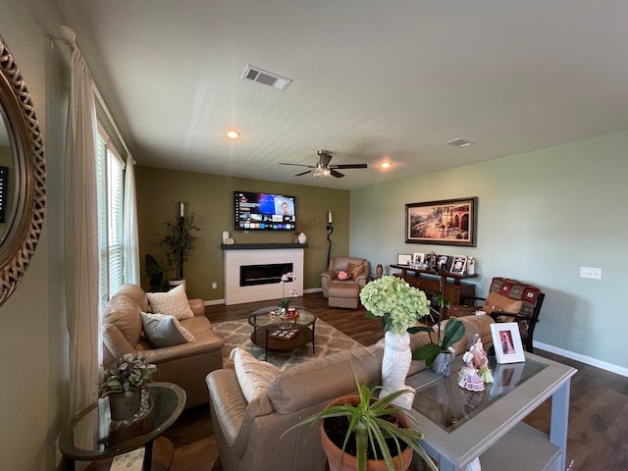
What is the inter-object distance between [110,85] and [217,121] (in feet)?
3.02

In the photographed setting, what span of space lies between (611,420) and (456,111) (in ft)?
9.77

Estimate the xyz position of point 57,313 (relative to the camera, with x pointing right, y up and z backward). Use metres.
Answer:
(-1.32, -0.40, -1.37)

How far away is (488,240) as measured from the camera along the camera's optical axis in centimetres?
422

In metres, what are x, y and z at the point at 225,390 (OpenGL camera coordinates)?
(-0.52, -0.91, -1.56)

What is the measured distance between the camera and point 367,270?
5.99 meters

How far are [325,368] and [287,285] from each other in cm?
491

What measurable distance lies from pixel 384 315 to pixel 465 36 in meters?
1.67

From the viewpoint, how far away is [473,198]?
436 cm

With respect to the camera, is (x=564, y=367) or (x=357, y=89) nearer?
(x=564, y=367)

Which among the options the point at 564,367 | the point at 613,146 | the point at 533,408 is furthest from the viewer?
the point at 613,146

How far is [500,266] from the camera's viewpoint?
4.06 m

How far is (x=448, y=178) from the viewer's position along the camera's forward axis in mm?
4738

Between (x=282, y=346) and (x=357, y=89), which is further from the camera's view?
(x=282, y=346)

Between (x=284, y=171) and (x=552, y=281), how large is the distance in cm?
445

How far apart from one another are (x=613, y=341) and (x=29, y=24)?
543 centimetres

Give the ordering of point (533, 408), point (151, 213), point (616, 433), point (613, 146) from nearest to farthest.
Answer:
point (533, 408), point (616, 433), point (613, 146), point (151, 213)

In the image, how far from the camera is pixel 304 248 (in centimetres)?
642

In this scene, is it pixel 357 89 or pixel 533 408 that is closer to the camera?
pixel 533 408

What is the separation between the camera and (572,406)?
242cm

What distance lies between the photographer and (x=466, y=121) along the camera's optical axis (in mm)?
2744

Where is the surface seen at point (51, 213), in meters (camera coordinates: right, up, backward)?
(-1.29, 0.11, -1.31)

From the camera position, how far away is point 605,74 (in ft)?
6.24
